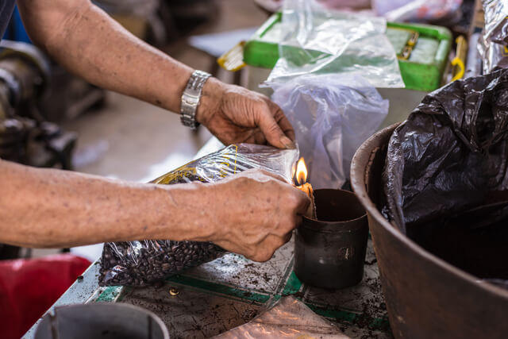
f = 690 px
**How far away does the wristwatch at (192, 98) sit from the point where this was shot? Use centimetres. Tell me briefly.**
The depth of the wristwatch at (192, 98) is 101 cm.

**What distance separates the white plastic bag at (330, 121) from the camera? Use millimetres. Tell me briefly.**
The white plastic bag at (330, 121) is at a depth of 998 mm.

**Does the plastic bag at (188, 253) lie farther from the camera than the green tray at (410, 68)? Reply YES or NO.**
NO.

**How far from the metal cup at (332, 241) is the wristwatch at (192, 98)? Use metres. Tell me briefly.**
The 3D distance between the wristwatch at (192, 98) and the metal cup at (332, 241) comes to 0.32 m.

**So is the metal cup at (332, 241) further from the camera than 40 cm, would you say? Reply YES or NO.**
YES.

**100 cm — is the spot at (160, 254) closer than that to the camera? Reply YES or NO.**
YES.

